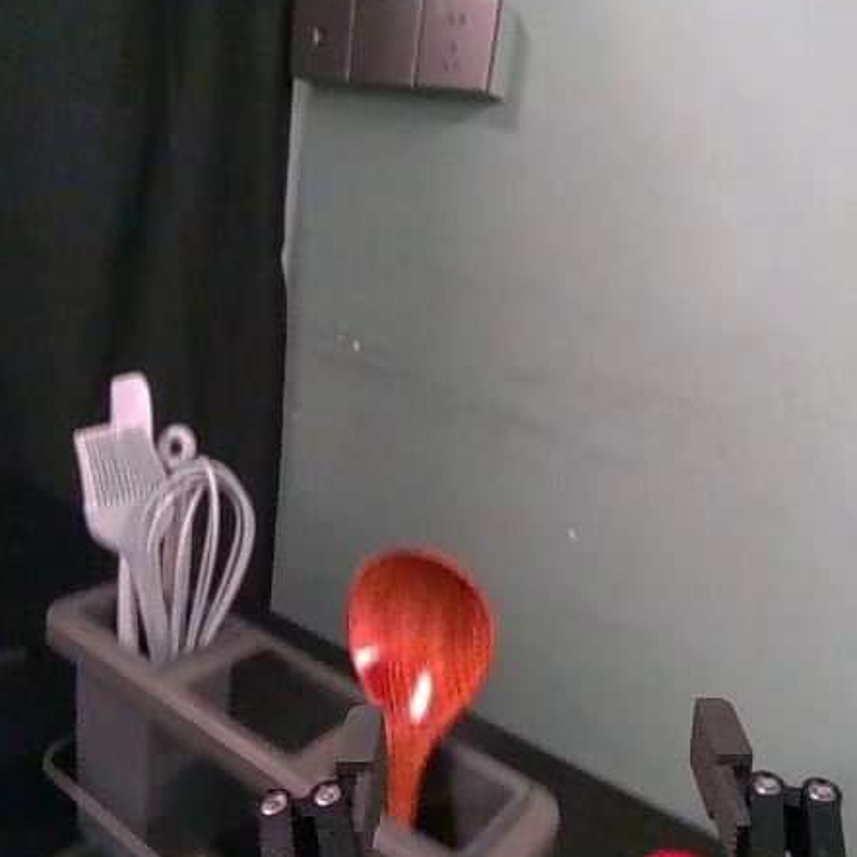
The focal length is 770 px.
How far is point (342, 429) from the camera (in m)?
0.997
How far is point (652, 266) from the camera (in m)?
0.760
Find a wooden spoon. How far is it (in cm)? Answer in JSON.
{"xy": [417, 617], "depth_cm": 29.7}
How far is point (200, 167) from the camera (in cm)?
87.6
